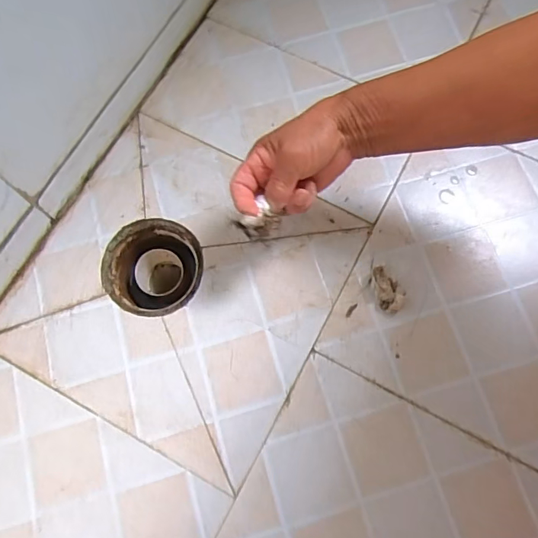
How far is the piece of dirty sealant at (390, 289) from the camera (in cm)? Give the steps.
Endpoints: (371, 270), (401, 308)
Actual span: about 4.8 cm
Apparent span = sqrt((401 - 371)^2 + (308 - 270)^2) = 48 px
Focal length: about 450 px
Depth = focal length * actual span / apparent span = 450 * 4.8 / 48 = 45.0 cm
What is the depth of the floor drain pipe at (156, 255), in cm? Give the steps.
Endpoints: (100, 269), (203, 269)
Actual span: about 12.0 cm
Apparent span = 203 - 100 = 103 px
Depth = focal length * actual span / apparent span = 450 * 12.0 / 103 = 52.4 cm
